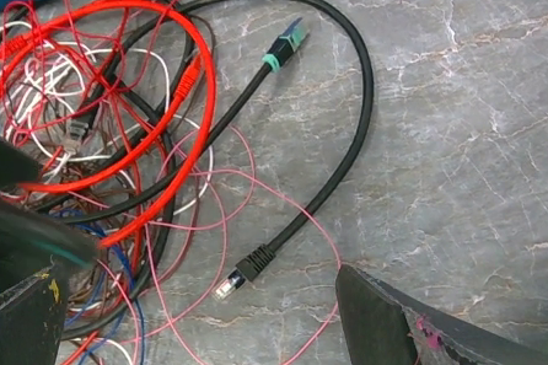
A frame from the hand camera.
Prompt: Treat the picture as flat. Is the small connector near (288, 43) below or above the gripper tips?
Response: above

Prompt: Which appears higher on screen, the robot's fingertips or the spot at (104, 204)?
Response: the spot at (104, 204)

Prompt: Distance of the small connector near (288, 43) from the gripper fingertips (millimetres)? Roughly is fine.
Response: 217

